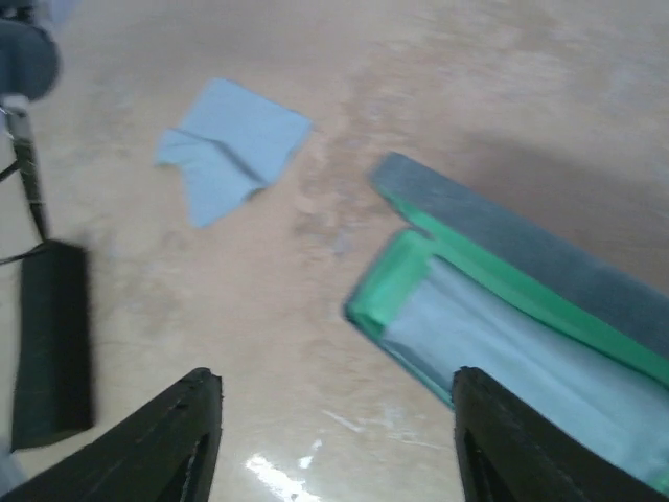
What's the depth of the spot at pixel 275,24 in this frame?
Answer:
Around 35.9 cm.
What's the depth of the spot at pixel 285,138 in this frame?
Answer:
Around 31.4 cm.
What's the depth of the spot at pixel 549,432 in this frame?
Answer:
Around 6.3 cm.
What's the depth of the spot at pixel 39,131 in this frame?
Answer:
Around 48.4 cm.
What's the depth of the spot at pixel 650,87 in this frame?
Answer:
Around 21.7 cm.
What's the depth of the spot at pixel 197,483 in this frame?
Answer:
Around 8.4 cm.
